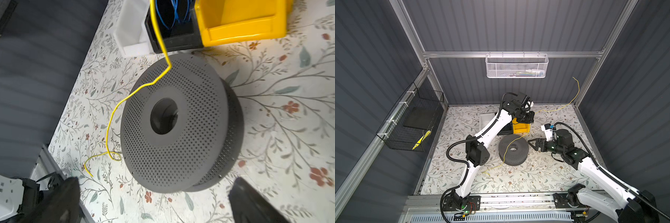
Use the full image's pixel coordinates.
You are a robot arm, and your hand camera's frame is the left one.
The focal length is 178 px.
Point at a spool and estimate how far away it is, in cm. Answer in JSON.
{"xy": [199, 124], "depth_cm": 23.2}
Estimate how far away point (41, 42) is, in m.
0.67
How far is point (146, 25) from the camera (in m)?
0.38
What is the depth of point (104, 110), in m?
0.51
